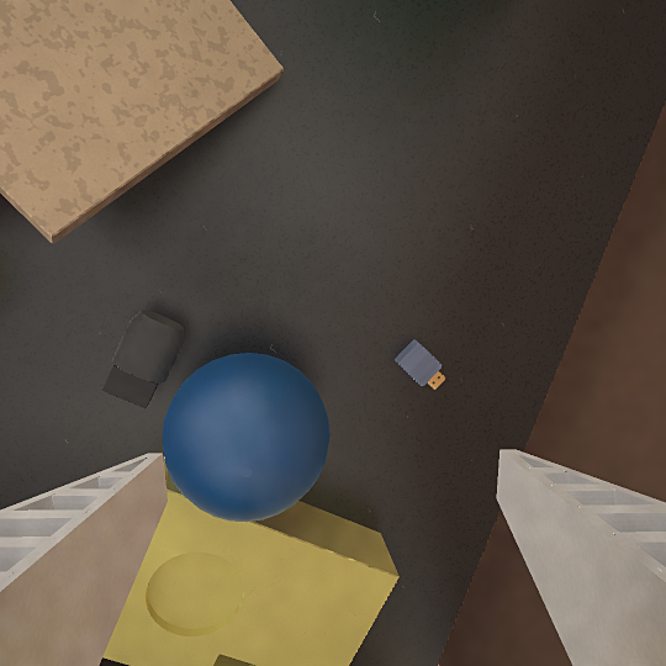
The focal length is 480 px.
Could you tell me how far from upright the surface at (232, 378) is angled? 28 deg.
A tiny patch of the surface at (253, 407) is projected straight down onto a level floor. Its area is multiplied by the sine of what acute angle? 53 deg.
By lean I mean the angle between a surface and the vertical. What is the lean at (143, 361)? 89 deg.
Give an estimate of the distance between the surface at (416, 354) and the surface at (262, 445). 10 centimeters.
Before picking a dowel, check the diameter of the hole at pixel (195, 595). 4 centimeters.
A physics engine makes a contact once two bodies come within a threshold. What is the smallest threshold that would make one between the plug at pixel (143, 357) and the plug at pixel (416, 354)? 10 centimeters.
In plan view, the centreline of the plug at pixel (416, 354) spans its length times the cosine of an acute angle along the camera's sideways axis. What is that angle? 44 deg.
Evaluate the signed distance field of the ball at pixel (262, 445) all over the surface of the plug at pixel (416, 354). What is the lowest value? 5 centimeters.
